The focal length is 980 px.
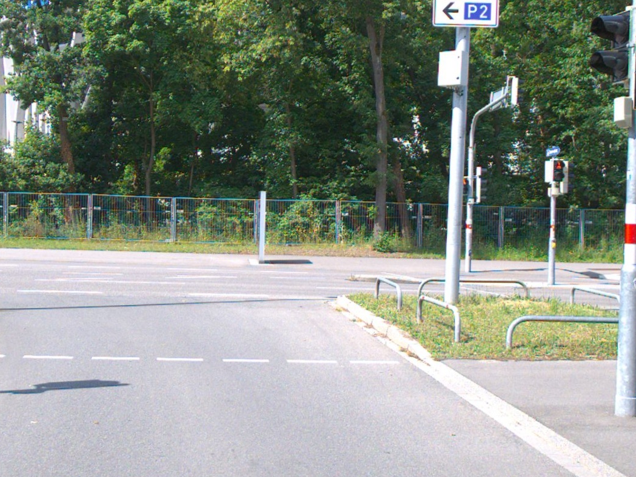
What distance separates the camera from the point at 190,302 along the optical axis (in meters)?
15.8

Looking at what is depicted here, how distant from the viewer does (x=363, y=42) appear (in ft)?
122

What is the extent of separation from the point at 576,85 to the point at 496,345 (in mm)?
36007

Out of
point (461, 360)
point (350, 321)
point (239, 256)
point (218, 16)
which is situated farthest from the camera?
point (218, 16)

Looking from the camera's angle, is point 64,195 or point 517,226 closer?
point 64,195

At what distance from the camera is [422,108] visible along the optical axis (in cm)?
4464

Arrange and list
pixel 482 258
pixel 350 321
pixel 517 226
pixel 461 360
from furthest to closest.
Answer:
pixel 517 226 → pixel 482 258 → pixel 350 321 → pixel 461 360

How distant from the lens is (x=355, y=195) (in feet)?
141

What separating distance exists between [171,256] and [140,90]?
1184cm

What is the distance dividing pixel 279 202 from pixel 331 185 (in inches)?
96.9

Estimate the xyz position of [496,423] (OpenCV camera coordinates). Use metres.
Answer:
(1.36, 1.34, 7.62)

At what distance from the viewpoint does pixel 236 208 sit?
42.6 m

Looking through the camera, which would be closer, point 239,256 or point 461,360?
point 461,360

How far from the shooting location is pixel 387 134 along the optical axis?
43289 millimetres

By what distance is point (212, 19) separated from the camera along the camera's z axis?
4213 cm

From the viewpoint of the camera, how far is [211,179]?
149 ft

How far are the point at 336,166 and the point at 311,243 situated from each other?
377cm

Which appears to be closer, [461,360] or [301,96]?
[461,360]

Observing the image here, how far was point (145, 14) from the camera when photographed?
3999 cm

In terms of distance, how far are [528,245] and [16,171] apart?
21967 millimetres

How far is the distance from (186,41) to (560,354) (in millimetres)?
35534

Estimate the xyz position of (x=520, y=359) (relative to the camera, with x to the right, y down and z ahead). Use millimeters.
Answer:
(2153, 1234, 10669)

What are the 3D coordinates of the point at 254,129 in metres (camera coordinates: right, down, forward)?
(-2.99, -4.93, 46.11)
